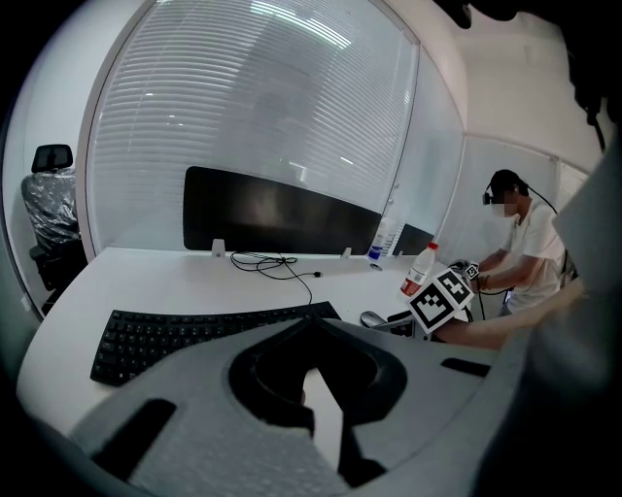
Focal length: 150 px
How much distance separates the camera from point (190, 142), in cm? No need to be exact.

28 centimeters.

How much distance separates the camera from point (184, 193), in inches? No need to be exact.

12 inches.

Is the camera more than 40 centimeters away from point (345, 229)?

Yes.

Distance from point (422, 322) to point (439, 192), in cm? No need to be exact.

143 centimeters.

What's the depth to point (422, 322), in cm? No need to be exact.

18 centimeters.

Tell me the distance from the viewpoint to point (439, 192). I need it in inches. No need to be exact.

40 inches.

